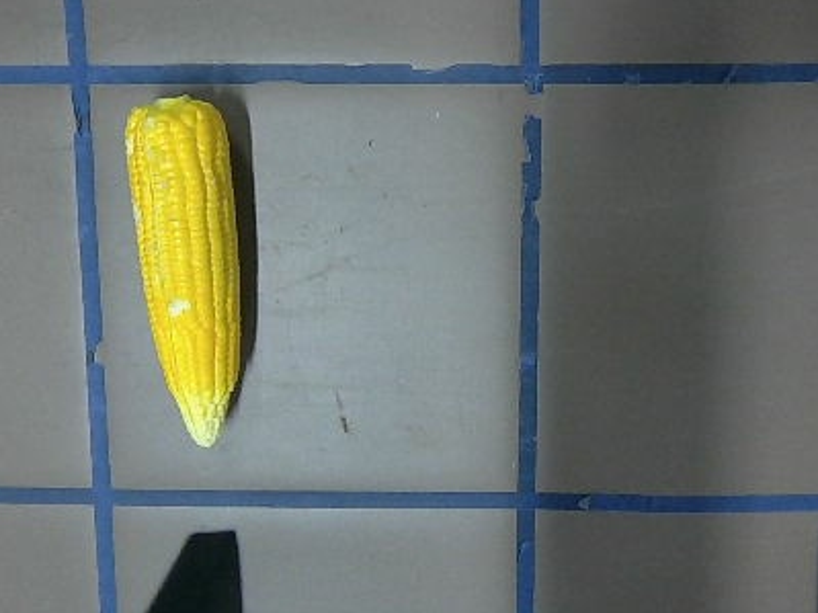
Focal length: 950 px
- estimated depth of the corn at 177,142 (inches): 18
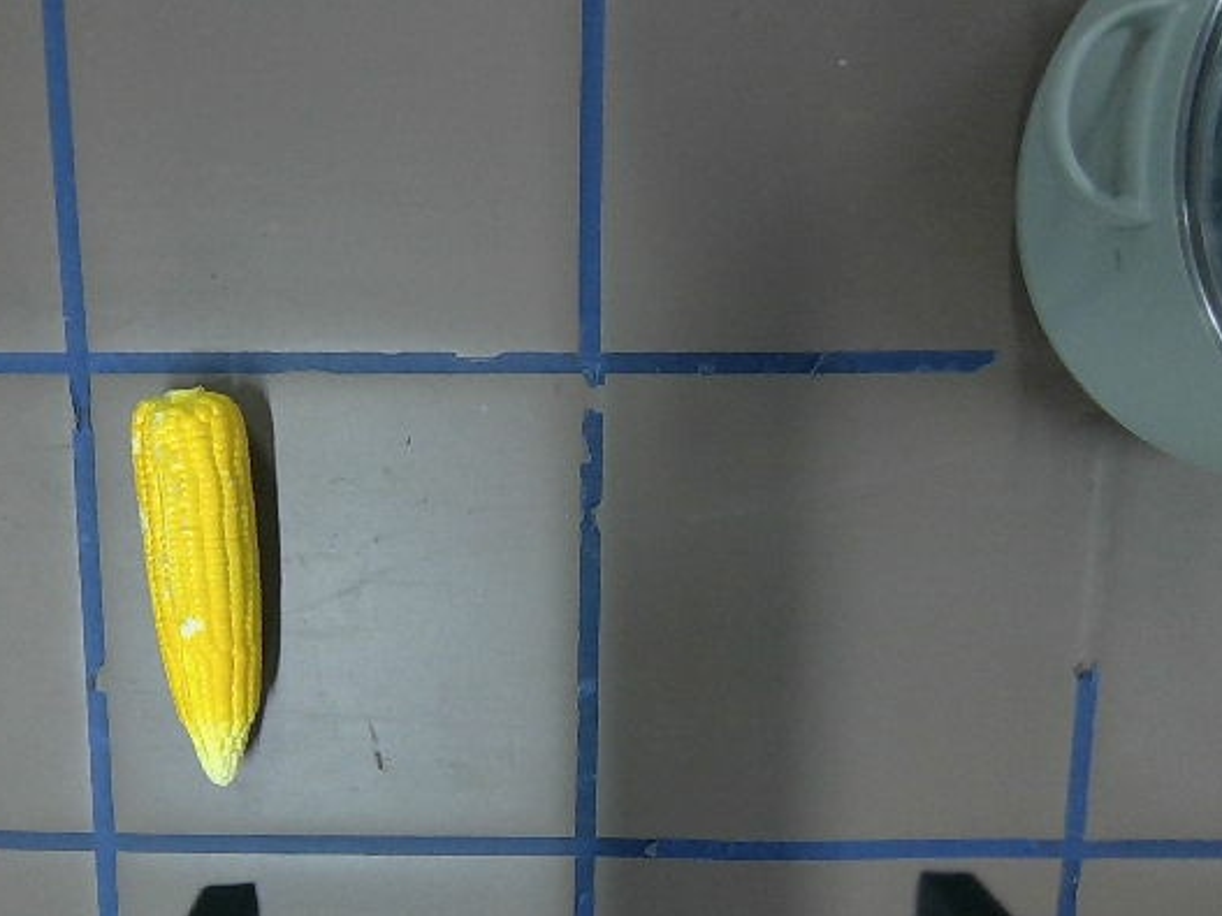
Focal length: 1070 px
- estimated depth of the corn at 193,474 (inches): 18
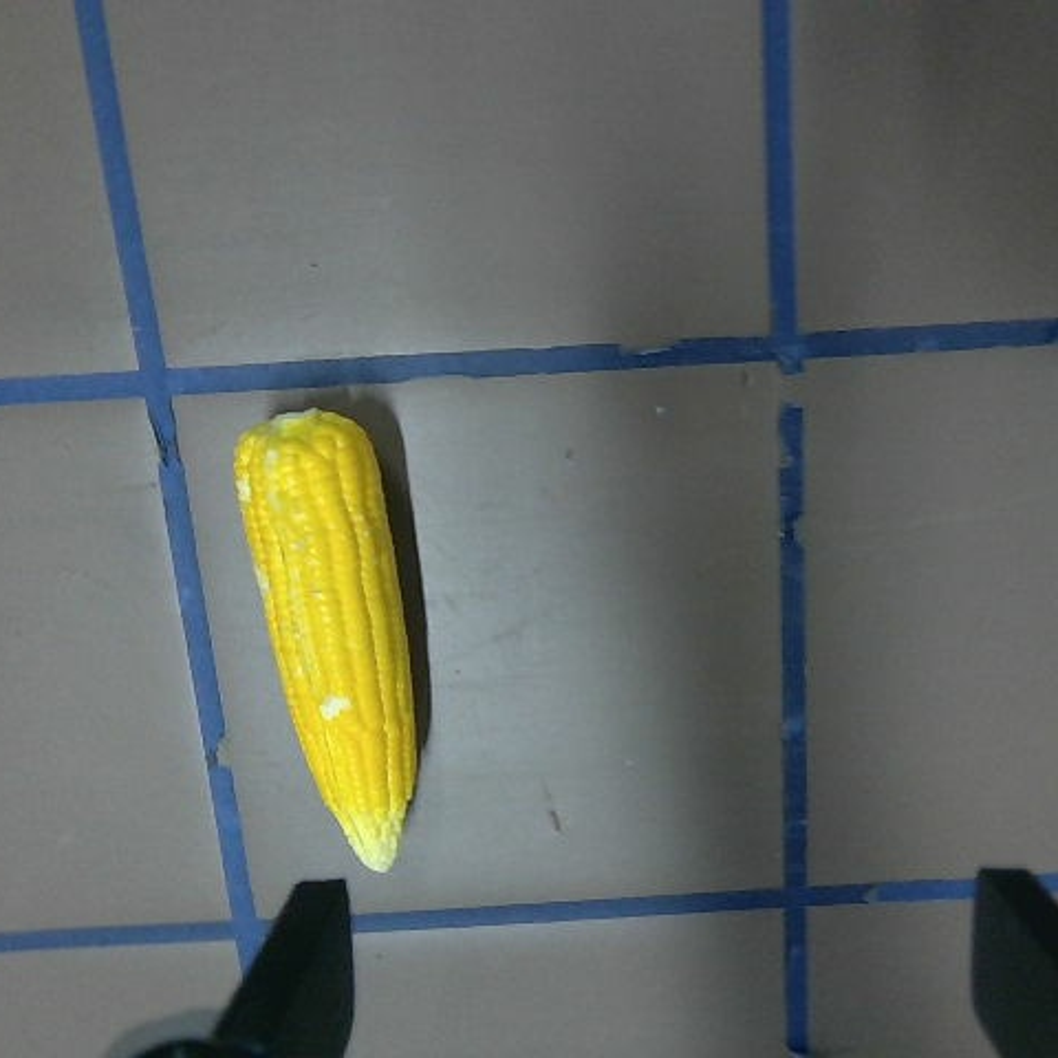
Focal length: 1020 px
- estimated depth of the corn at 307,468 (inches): 13
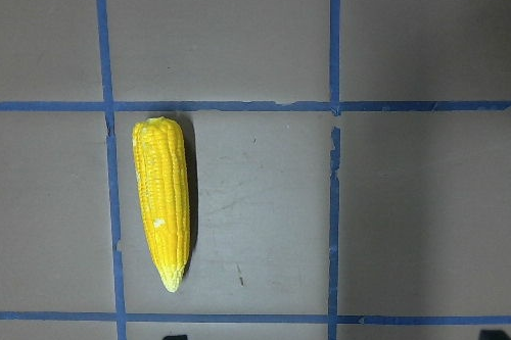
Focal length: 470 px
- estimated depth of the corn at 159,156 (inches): 18
